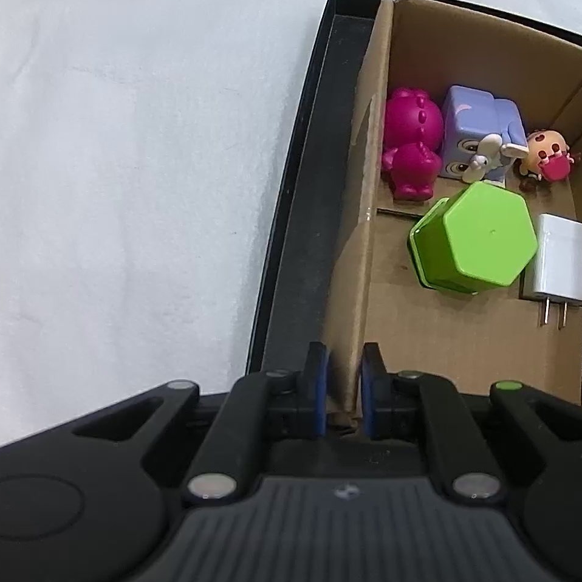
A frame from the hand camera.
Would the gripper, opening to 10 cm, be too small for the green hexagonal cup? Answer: No
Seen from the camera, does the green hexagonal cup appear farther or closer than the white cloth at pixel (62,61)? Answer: Closer
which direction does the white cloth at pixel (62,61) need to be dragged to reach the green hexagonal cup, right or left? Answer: Right
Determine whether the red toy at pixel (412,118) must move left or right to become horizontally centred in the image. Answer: Left
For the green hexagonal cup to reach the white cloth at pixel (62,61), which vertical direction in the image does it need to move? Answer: Up
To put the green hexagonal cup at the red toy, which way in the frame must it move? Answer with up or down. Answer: Up
